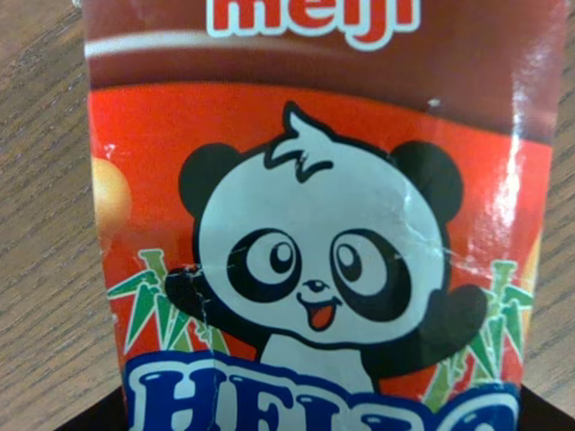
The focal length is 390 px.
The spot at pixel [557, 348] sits 4 in from the camera.
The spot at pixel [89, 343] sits 4 in from the camera.
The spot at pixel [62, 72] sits 4 in from the camera.
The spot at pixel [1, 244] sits 4 in from the camera.
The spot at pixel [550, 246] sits 3 in from the camera.
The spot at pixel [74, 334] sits 4 in from the camera.
